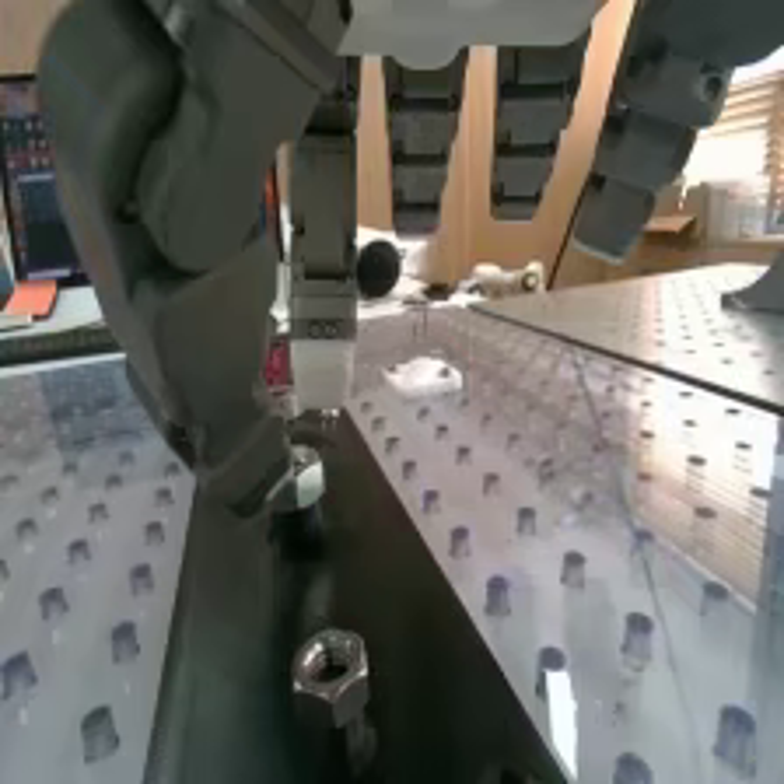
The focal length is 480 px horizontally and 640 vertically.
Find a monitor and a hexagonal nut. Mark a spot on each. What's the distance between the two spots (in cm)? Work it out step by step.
Monitor: pixel (43, 250), depth ~ 97.9 cm
Hexagonal nut: pixel (330, 673), depth ~ 8.6 cm
Gap in the image plane ~ 76.0 cm
Depth gap = 97.9 - 8.6 = 89.3 cm
Straight-line distance = sqrt(gap in the image plane**2 + depth gap**2) = sqrt(76.0**2 + 89.3**2) = 117.3 cm
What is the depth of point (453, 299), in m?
0.997
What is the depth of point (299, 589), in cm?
12.5
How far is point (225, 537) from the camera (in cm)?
14.7
